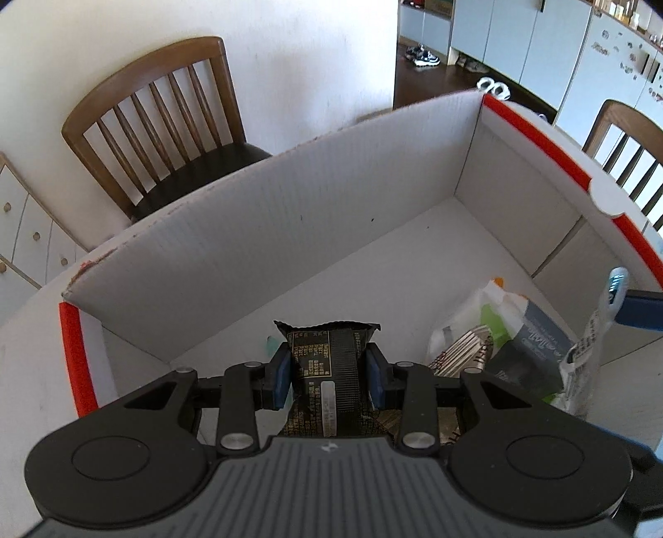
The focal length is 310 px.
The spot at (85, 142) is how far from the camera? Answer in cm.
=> ~51.2 centimetres
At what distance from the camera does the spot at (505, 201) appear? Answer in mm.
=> ~201 millimetres
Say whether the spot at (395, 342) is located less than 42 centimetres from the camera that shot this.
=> yes
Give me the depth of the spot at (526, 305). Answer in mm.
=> ~157 millimetres
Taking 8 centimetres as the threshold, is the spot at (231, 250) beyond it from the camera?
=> yes
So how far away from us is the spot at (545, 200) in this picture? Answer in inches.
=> ~6.5 inches
